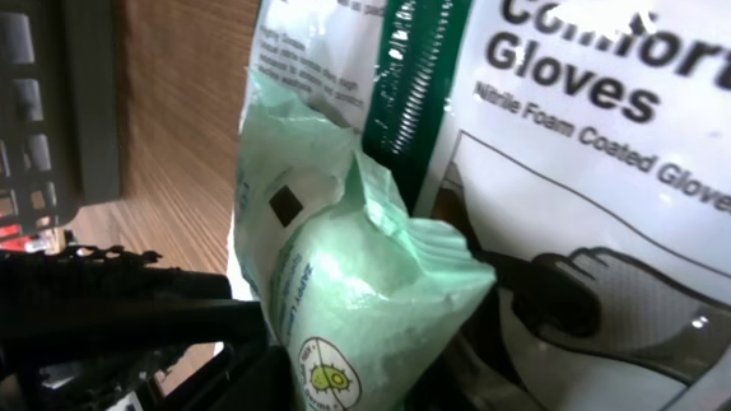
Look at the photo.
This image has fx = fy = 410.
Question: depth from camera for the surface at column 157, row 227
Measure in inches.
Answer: Estimated at 10.6 inches.

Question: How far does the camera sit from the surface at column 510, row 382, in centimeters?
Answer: Its depth is about 8.1 centimeters.

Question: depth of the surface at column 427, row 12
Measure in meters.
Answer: Estimated at 0.077 meters.

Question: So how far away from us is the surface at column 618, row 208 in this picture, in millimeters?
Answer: Looks like 63 millimeters.

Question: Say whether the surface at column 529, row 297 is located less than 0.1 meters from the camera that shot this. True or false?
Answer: True.

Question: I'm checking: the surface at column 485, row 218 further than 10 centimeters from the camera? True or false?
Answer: False.

